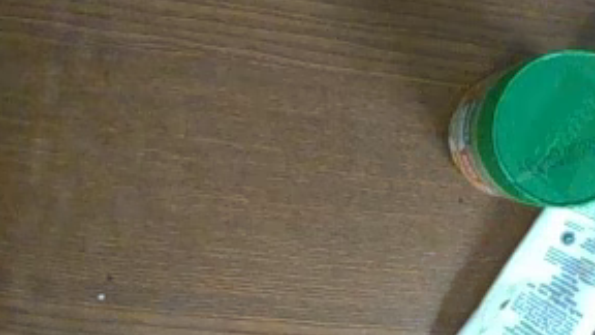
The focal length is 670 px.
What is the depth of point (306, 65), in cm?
35.7
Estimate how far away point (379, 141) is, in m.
0.361
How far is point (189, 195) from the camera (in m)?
0.366
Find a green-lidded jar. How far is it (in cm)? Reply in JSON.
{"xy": [552, 120], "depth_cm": 27.6}
